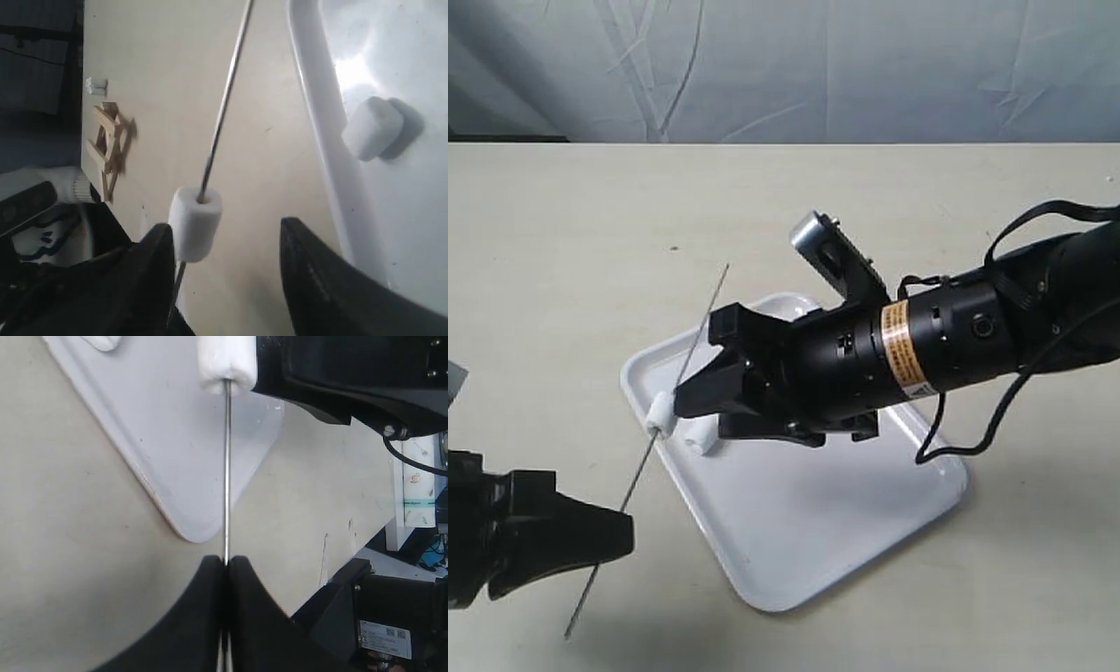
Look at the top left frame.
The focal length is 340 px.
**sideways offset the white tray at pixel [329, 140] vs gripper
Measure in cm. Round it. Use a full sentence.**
The lateral offset of the white tray at pixel [329, 140] from the gripper fingertips is 6 centimetres to the right.

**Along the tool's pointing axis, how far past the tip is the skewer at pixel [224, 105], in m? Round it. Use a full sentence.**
The approach-axis offset between the TCP and the skewer at pixel [224, 105] is 0.18 metres.

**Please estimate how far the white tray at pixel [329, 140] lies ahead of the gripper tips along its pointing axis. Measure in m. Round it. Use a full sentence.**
The white tray at pixel [329, 140] lies ahead of the gripper tips, along the gripper axis, by 0.08 metres.

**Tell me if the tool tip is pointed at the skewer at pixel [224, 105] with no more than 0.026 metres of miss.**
yes

